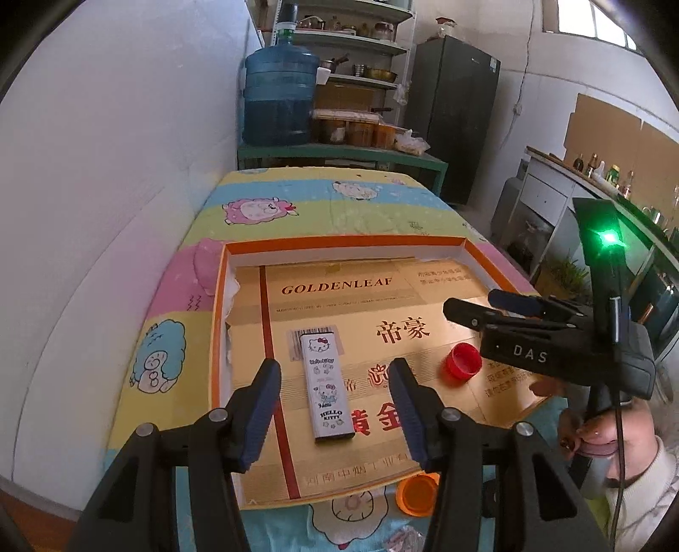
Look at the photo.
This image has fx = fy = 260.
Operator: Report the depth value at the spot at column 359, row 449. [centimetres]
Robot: 14.5 cm
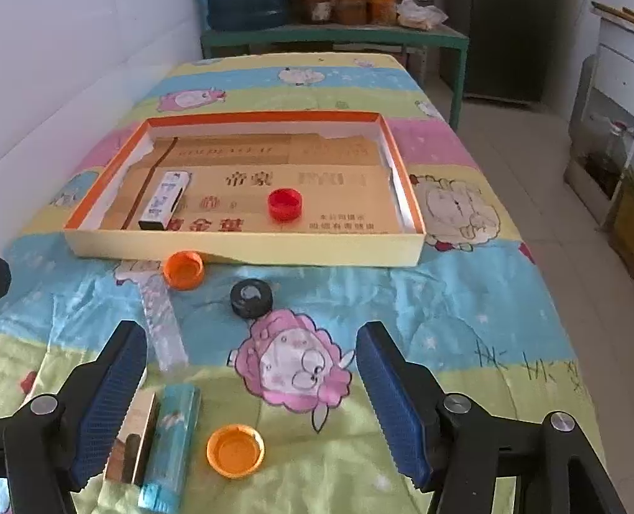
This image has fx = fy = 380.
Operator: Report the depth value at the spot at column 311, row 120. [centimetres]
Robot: 44.5 cm
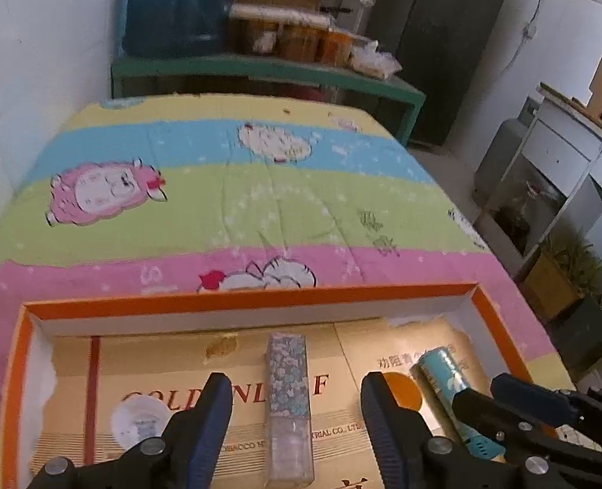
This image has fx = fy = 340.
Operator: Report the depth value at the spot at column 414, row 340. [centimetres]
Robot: 21.3 cm
